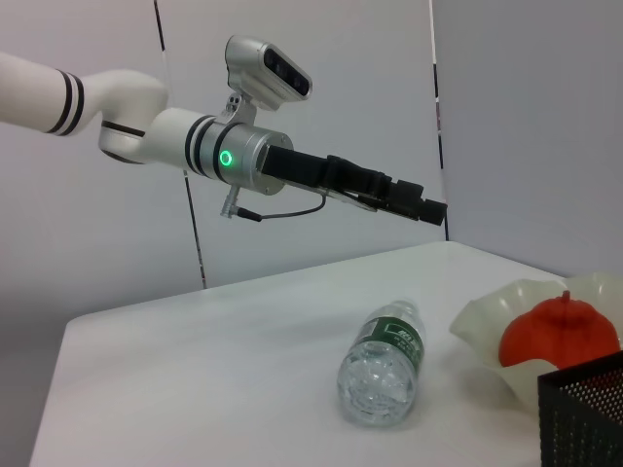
### Work out how far the pen holder at (584, 414) is from the spot at pixel (541, 218). I need it in meters. Tell me briefly. Answer "can't see it" if you can't see it.
Around 0.547 m, point to point.

### Point to a bottle, then give the depth in meters. Answer "can't see it" if you can't see it.
(383, 365), 0.439 m

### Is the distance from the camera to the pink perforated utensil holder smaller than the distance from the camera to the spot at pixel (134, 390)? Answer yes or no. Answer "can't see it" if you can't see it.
can't see it

